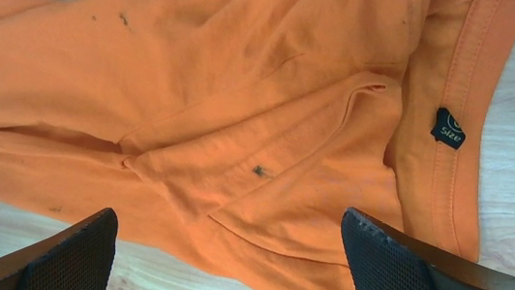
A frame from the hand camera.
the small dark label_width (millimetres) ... 15
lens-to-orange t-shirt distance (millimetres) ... 239
